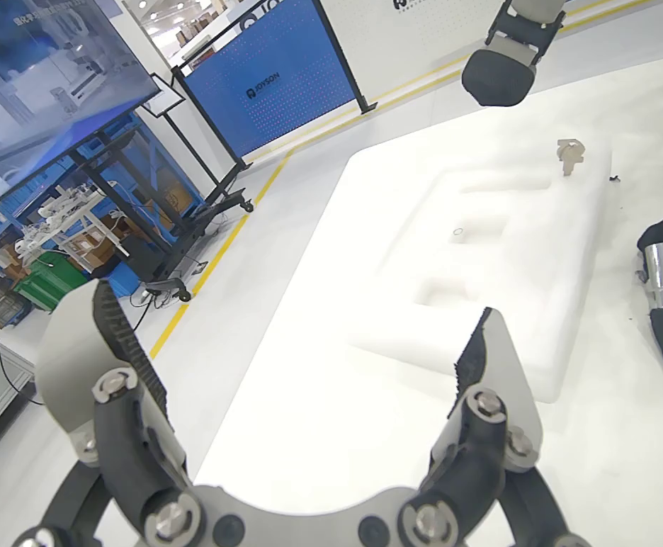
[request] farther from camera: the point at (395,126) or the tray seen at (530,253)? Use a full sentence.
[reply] Comparing the tray seen at (530,253) and the point at (395,126), the more distant object is the point at (395,126).
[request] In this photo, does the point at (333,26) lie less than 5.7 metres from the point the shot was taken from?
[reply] yes
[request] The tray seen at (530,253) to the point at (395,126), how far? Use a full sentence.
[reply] The tray seen at (530,253) and the point at (395,126) are 2.56 metres apart.
